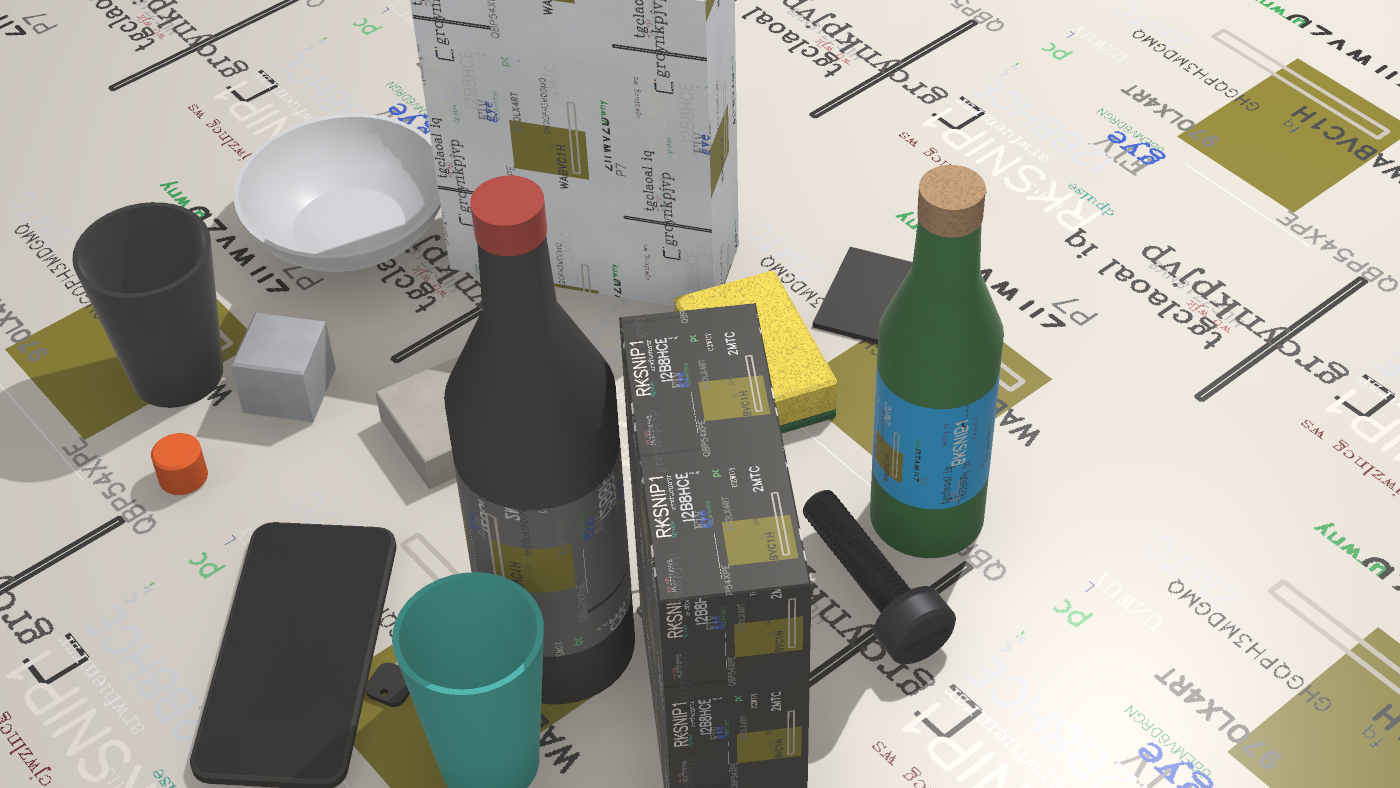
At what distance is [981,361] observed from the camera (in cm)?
106.5

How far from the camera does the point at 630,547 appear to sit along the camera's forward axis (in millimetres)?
1174

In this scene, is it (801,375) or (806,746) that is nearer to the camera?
(806,746)

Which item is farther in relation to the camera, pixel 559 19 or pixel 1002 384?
pixel 1002 384

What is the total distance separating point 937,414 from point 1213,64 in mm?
458

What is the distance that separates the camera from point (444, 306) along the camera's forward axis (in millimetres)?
1297

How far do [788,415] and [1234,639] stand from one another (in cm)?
26.1

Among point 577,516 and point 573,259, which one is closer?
point 577,516

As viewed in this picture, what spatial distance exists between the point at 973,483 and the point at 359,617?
316mm

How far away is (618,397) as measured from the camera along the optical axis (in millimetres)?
1246

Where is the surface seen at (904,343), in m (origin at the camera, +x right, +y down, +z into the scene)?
(0.096, -0.024, 1.063)

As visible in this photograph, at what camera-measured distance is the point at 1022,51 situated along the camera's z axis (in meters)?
1.439

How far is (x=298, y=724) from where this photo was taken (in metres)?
1.095

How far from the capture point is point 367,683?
1116mm

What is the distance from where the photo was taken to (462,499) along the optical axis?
1.026 meters

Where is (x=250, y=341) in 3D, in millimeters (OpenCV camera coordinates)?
(-244, -29, 1225)

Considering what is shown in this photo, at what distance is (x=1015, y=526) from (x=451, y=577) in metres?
0.315
